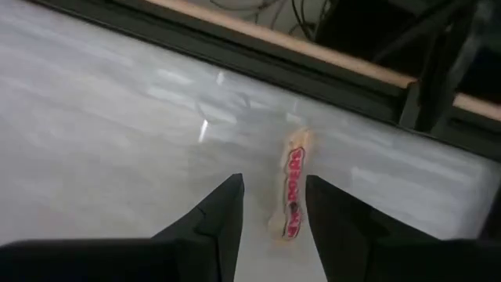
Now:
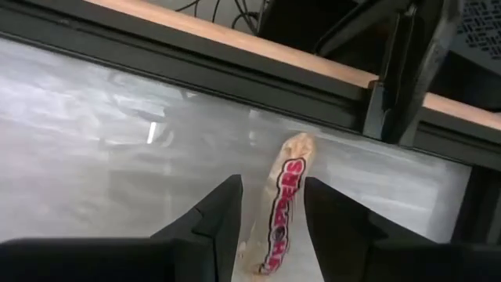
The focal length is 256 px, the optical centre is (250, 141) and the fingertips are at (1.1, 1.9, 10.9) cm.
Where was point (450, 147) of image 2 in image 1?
[479, 144]
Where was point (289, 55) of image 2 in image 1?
[342, 59]
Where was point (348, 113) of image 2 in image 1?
[389, 107]
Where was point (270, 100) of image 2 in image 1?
[324, 93]
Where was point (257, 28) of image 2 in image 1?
[315, 36]
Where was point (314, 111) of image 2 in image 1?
[360, 104]
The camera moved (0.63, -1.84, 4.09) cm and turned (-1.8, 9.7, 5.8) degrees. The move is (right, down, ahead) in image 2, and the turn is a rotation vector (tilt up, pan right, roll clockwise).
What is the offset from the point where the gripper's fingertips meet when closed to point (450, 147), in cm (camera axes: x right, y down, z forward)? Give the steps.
Match in image 1: (479, 144)
Lens distortion: small
Corrected for the turn = (479, 144) rotated by (1.8, -9.7, -5.8) degrees = (410, 118)
Disparity in x = 410 - 450 = -40 px
Pixels from centre = 410 - 250 = 160 px
Depth = (focal length * move right - pixels from centre * move ahead) / disparity = (256 * 0.63 - 160 * 4.09) / (-40) = (161.28 - 654.4) / (-40) = -493.12 / (-40) = 12.3 cm
Right of the camera = (x - centre x) * depth / focal length = (450 - 250) * 12.3 / 256 = 9.6 cm
Down from the camera = (y - centre y) * depth / focal length = (147 - 141) * 12.3 / 256 = 0.3 cm
Offset = (right, down, depth) - fingertips = (9.6, 0.3, 12.3) - (1.1, 1.9, 10.9) = (8.5, -1.6, 1.4) cm
Between the fingers? no
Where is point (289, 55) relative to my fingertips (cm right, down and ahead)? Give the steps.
Match in image 1: (342, 59)
Lens distortion: small
Corrected for the turn = (342, 59) rotated by (1.8, -9.7, -5.8) degrees = (288, 47)
Disparity in y = 47 - 55 = -8 px, too small to triangulate
Depth by eye ≈ 11.8 cm
Right of the camera = (x - centre x) * depth / focal length = (289 - 250) * 11.8 / 256 = 1.8 cm
Down from the camera = (y - centre y) * depth / focal length = (55 - 141) * 11.8 / 256 = -4.0 cm
Offset = (right, down, depth) - fingertips = (1.8, -4.0, 11.8) - (1.1, 1.9, 10.9) = (0.7, -5.9, 0.9) cm
Between the fingers? no
